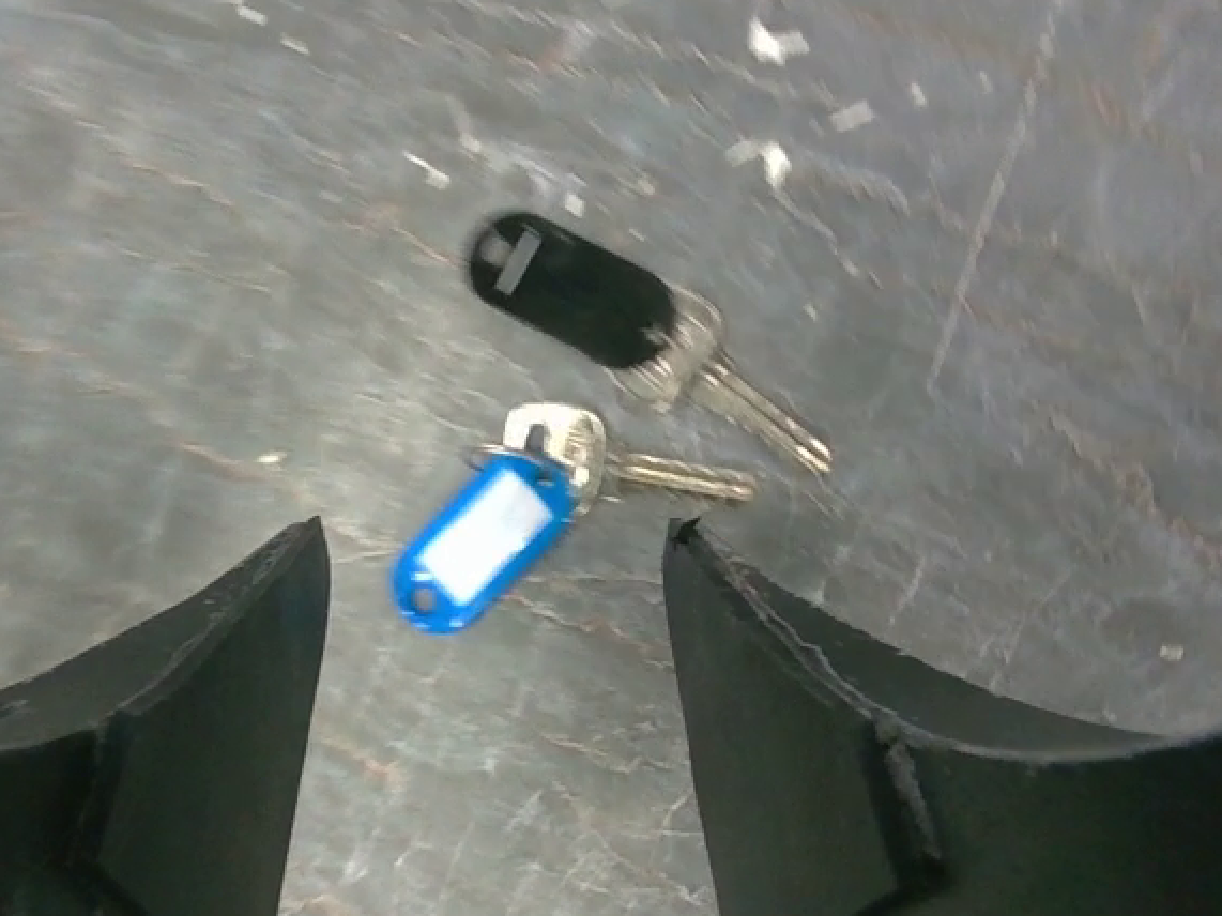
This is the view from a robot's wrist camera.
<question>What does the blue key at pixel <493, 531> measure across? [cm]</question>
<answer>Just about 2.2 cm.</answer>
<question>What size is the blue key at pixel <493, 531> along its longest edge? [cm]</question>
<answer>Estimated 4.8 cm.</answer>
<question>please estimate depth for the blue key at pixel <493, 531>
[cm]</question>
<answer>19.7 cm, roughly.</answer>
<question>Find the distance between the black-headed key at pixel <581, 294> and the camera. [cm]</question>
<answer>Close to 19.7 cm.</answer>
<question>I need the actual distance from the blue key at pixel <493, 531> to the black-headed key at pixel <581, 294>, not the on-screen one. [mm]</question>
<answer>roughly 54 mm</answer>
